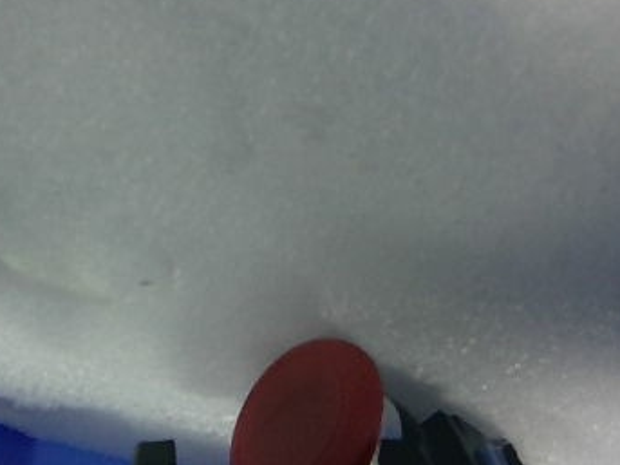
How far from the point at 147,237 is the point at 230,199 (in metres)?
0.022

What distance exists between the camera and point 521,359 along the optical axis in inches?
8.60

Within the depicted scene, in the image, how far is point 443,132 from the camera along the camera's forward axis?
0.182 meters

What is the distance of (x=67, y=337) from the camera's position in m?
0.196

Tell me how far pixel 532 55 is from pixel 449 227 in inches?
1.64

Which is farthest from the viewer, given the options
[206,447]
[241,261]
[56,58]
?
[206,447]

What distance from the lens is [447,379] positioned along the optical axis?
217mm

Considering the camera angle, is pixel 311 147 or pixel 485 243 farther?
pixel 485 243

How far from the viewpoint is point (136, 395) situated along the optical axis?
0.206m

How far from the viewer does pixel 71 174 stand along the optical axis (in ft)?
0.586

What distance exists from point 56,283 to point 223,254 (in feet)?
0.129

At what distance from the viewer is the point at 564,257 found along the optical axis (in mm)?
206

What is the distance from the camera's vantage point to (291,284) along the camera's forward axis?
195 mm

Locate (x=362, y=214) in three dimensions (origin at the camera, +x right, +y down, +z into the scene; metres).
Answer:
(0.011, -0.004, 0.188)

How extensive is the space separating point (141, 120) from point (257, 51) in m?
0.029

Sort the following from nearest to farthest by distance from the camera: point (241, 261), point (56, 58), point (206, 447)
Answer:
point (56, 58)
point (241, 261)
point (206, 447)

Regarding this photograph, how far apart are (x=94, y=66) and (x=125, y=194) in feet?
0.099

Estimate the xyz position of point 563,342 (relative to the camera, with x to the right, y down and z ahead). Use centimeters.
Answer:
(6.2, 2.7, 21.8)

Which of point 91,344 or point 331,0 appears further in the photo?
point 91,344

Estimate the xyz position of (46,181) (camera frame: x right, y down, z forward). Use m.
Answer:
(-0.058, -0.011, 0.178)

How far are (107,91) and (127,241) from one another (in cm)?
3.6

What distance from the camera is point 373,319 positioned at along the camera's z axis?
204 mm

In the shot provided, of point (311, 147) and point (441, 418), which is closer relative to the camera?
point (311, 147)
